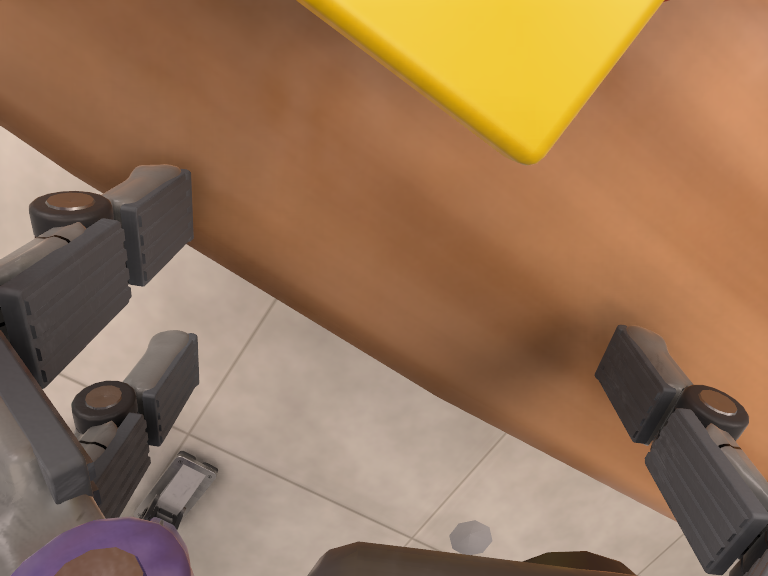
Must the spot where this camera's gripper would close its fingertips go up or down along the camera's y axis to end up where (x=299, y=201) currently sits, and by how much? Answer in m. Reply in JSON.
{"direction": "up", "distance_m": 0.035}

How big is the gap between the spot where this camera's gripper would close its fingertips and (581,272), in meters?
0.060

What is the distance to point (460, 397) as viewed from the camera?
17.8cm

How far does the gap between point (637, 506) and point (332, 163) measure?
1.392 meters

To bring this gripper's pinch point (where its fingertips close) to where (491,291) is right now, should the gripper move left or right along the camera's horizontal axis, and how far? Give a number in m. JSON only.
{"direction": "right", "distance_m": 0.029}

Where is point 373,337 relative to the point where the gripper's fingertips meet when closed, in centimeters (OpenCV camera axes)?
(-1.0, 0.7, 1.2)

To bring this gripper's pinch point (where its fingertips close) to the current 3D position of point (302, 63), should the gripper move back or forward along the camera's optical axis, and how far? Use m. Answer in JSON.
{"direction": "back", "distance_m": 0.020}

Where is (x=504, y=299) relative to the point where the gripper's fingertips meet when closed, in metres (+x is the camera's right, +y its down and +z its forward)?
(0.033, -0.006, 0.009)

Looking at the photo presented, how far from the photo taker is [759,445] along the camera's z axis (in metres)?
0.192

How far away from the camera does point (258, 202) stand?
0.146 metres

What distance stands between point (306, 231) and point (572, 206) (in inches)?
3.23

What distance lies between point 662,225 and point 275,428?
1.032 m

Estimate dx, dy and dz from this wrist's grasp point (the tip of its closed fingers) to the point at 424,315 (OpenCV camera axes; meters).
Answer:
(0.007, 0.000, 0.009)

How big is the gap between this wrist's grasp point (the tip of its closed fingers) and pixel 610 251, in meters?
0.070

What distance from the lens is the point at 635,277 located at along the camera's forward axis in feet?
0.534

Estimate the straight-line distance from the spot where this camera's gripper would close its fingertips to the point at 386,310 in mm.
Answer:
10

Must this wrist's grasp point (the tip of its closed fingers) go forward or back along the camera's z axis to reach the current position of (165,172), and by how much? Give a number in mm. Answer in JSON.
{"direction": "back", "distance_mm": 30}

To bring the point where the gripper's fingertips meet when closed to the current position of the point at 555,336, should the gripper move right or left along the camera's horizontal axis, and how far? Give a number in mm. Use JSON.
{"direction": "right", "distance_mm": 52}

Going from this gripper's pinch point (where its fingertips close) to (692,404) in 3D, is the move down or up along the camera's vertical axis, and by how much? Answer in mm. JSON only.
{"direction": "down", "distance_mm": 19}

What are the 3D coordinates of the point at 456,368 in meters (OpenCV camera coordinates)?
(0.025, 0.028, 0.171)
